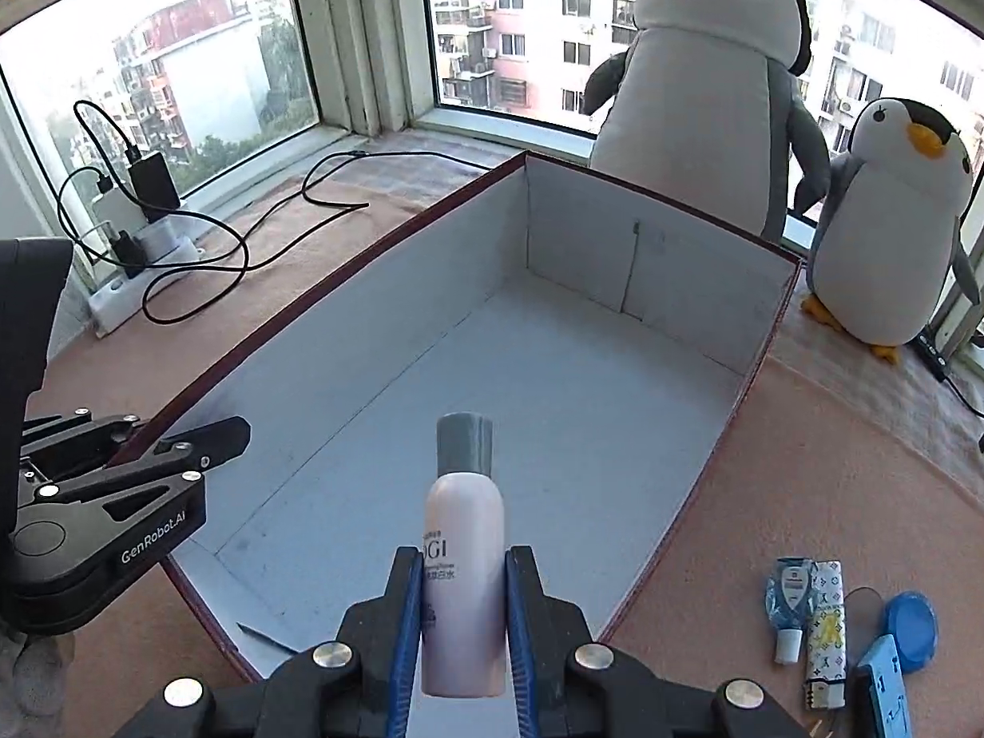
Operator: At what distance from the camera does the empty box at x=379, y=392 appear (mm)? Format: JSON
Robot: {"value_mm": 304}
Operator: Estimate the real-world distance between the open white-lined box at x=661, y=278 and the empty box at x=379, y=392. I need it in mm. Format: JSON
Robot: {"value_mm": 196}
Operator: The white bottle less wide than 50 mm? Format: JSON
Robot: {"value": true}
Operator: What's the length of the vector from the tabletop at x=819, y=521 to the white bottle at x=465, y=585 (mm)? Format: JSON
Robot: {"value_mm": 247}
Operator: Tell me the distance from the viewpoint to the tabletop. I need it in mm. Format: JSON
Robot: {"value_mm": 234}
